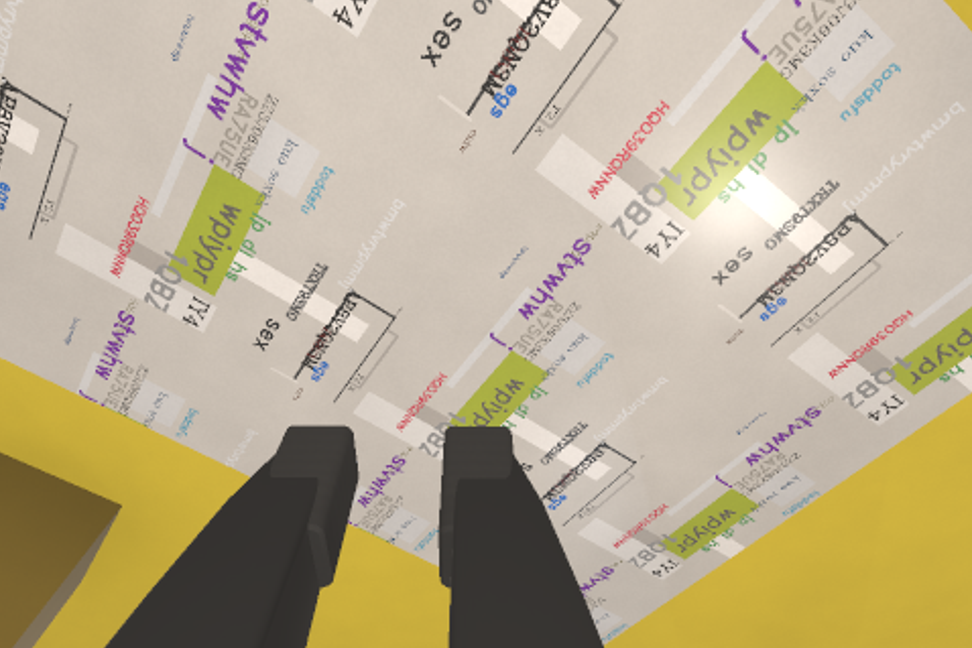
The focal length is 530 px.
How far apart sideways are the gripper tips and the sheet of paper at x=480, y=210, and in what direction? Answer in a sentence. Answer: I'd say 14 millimeters to the right.
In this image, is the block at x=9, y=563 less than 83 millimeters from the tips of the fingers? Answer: no
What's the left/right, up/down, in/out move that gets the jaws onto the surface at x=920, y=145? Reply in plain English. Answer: Approximately 115 millimeters to the right, 37 millimeters up and 63 millimeters forward.
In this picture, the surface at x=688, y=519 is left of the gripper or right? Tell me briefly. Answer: My answer: right.
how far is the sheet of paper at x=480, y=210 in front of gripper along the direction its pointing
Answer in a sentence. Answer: That'd be 65 millimeters.
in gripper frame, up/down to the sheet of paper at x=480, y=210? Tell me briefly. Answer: A correction of 20 millimeters up.
